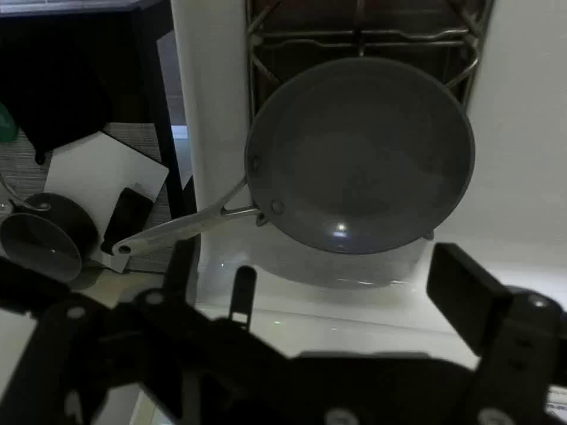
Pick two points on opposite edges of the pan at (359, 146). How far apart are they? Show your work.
Actual size ~ 17.4 cm
Edges: (293, 78), (293, 238)
Apparent size = 238 - 78 = 160 px
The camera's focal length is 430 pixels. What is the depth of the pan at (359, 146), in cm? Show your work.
Distance = focal length * actual size / apparent size = 430 * 17.4 / 160 = 46.8 cm
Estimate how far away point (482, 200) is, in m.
0.483
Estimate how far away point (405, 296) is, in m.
0.570
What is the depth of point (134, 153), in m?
0.644
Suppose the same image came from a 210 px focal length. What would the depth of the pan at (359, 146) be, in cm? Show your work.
Distance = focal length * actual size / apparent size = 210 * 17.4 / 160 = 22.8 cm
